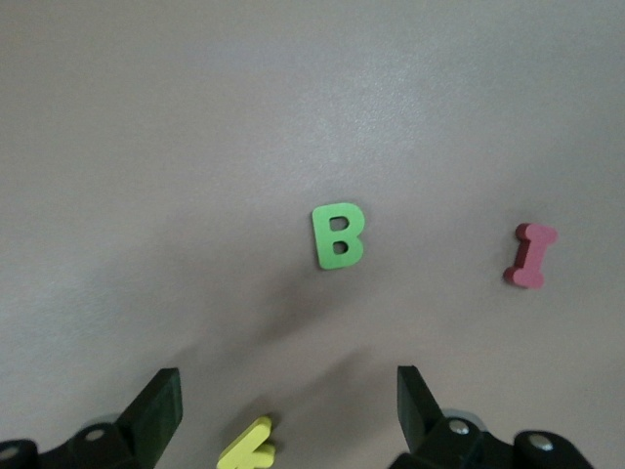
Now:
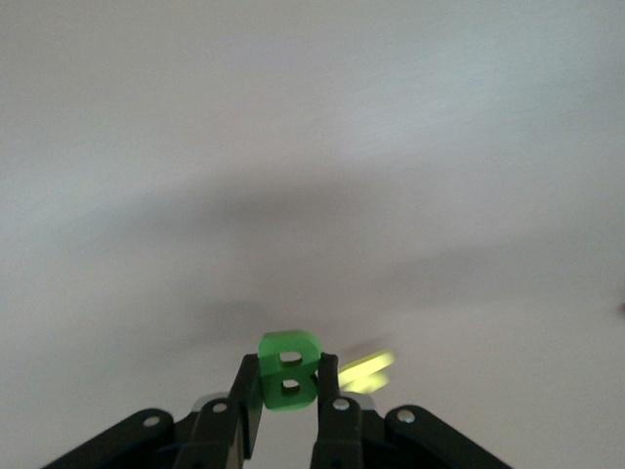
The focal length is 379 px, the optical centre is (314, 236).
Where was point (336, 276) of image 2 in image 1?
[213, 310]
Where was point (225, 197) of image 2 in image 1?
[60, 255]
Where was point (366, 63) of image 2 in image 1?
[177, 70]
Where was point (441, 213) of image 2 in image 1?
[307, 208]
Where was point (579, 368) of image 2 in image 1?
[512, 338]
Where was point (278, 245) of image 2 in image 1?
[137, 294]
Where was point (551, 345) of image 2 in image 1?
[473, 321]
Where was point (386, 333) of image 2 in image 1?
[290, 362]
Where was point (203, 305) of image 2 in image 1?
[67, 391]
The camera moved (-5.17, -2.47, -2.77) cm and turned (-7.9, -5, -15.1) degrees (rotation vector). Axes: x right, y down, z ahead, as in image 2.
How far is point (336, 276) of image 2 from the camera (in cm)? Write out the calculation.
Same point in image 1: (213, 310)
Lens distortion: small
Corrected for the turn = (213, 310) rotated by (7.9, 5, 15.1) degrees = (240, 233)
Disparity in x = 240 − 336 = -96 px
Pixels from centre = 240 − 314 = -74 px
Depth = (focal length × move right − pixels from centre × move ahead) ÷ disparity = (379 × (-5.17) − (-74) × (-2.77)) ÷ (-96) = (-1959.43 − 204.98) ÷ (-96) = -2164.41 ÷ (-96) = 22.5 cm
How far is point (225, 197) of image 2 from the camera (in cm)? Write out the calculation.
Same point in image 1: (60, 255)
Lens distortion: small
Corrected for the turn = (60, 255) rotated by (7.9, 5, 15.1) degrees = (112, 143)
Disparity in x = 112 − 225 = -113 px
Pixels from centre = 112 − 314 = -202 px
Depth = (focal length × move right − pixels from centre × move ahead) ÷ disparity = (379 × (-5.17) − (-202) × (-2.77)) ÷ (-113) = (-1959.43 − 559.54) ÷ (-113) = -2518.97 ÷ (-113) = 22.3 cm
